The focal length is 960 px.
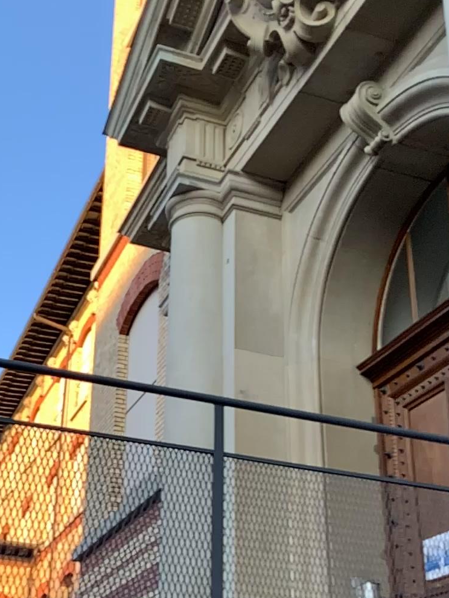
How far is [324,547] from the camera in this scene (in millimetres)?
3379

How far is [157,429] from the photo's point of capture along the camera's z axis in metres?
3.32

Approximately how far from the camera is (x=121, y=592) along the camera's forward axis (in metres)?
3.04

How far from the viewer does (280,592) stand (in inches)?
127

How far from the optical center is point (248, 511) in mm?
3314

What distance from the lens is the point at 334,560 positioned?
11.1ft

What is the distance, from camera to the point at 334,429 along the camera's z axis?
11.7 ft

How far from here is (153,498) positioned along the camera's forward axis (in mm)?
3218

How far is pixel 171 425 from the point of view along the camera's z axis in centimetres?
334
